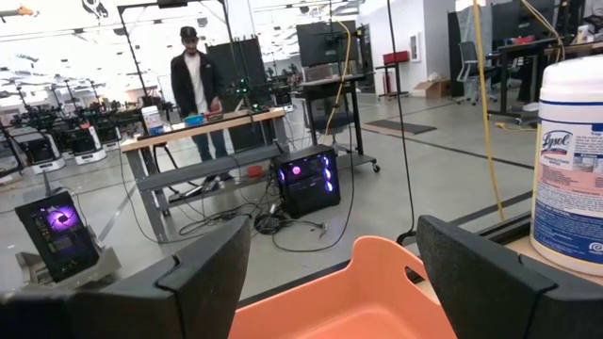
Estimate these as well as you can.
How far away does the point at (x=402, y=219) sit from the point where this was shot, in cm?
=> 180cm
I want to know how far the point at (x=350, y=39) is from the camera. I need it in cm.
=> 224cm
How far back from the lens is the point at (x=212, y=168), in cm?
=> 178cm
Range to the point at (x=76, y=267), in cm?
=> 163cm
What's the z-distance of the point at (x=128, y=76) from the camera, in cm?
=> 418cm
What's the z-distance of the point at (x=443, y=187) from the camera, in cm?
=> 208cm
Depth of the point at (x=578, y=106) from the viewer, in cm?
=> 24cm
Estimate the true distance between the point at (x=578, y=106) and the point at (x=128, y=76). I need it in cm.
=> 491cm
